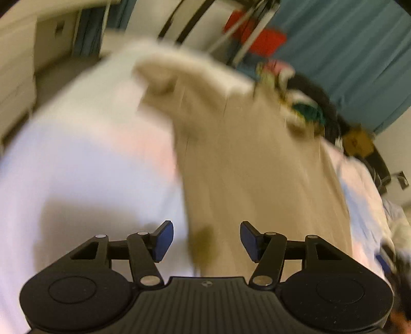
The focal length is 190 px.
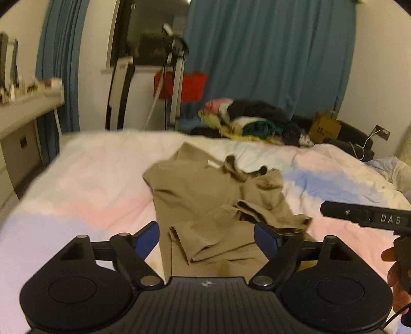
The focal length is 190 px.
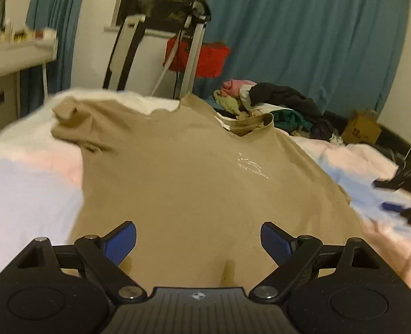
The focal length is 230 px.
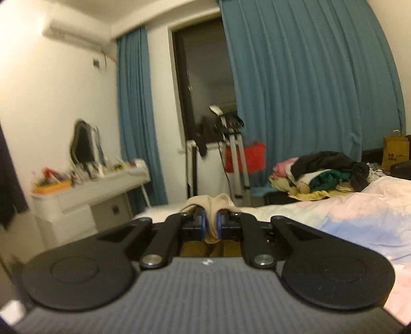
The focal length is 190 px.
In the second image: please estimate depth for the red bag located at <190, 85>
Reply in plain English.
115 centimeters.

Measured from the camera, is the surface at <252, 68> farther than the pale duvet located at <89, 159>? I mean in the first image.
yes

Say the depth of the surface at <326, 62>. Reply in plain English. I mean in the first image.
It's roughly 119 centimeters from the lens.

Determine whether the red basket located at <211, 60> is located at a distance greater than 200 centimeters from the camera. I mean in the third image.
no

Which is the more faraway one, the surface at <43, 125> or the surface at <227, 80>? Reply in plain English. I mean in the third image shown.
the surface at <227, 80>

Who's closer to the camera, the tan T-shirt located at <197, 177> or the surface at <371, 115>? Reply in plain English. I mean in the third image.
Going with the tan T-shirt located at <197, 177>.

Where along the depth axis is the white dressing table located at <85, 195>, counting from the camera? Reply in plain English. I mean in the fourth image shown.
117 centimeters from the camera.

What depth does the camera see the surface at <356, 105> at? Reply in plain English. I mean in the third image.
About 173 centimeters from the camera.

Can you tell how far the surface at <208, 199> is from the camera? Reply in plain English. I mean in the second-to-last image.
Approximately 29 centimeters.

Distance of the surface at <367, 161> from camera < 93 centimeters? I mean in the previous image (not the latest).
yes

